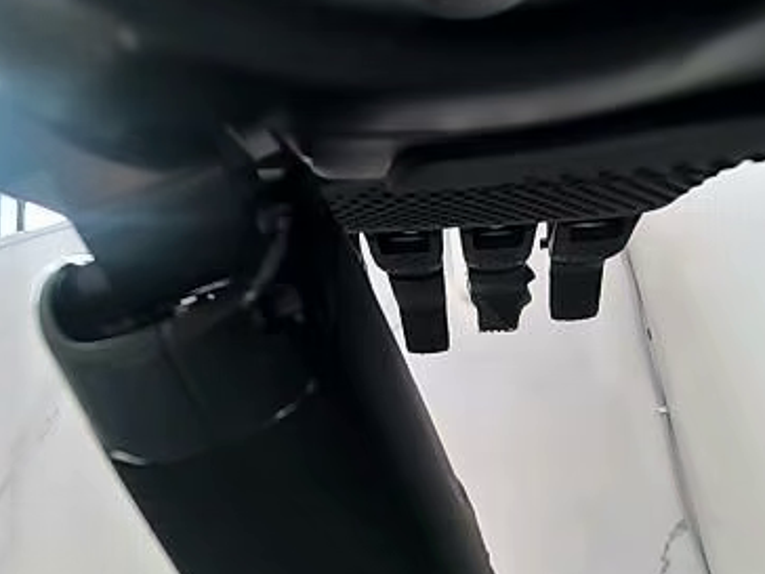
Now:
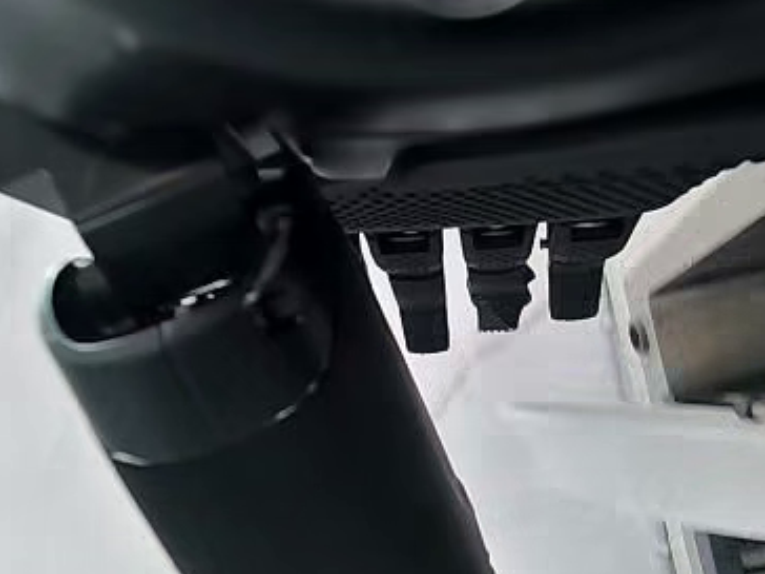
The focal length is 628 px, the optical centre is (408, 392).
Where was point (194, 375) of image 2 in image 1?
on the gripper
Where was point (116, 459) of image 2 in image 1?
on the gripper
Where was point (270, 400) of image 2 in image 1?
on the gripper
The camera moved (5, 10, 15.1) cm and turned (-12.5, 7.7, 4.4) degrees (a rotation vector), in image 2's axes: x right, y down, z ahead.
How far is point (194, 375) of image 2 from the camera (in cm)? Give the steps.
In image 1: it moves with the camera, so can't triangulate
Estimated depth: about 5.3 cm
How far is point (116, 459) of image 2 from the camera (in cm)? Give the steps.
In image 1: it moves with the camera, so can't triangulate
Estimated depth: about 5.8 cm
